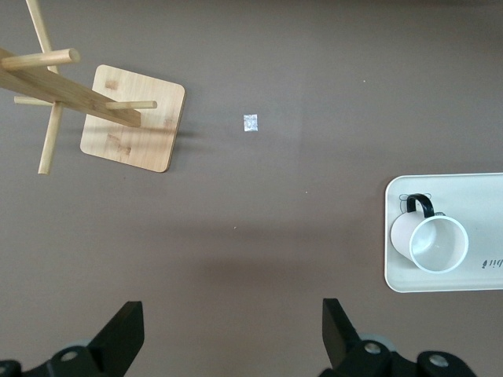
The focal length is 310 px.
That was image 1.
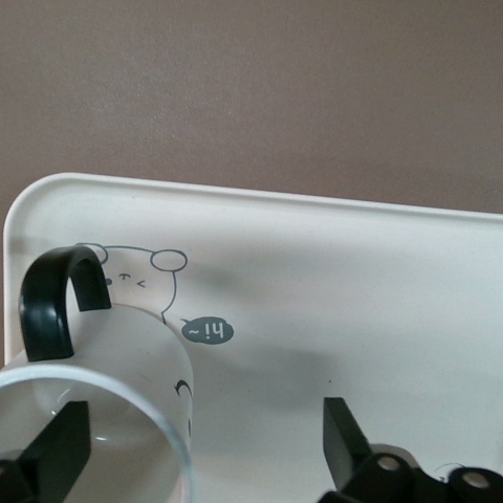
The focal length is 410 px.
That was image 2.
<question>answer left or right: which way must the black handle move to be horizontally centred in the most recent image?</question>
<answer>right</answer>
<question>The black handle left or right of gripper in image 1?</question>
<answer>right</answer>
